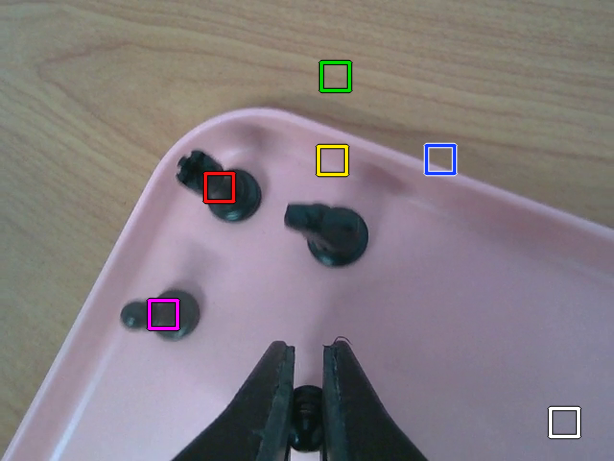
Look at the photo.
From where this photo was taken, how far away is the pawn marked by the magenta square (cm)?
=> 10.6 centimeters
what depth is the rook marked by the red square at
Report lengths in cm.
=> 10.3 centimeters
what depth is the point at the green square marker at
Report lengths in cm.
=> 12.6 centimeters
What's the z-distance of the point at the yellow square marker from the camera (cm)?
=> 11.4 centimeters
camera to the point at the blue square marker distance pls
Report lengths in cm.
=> 11.2 centimeters
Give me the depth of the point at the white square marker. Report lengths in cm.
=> 8.9 centimeters
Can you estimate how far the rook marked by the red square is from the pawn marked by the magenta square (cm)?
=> 3.9 centimeters
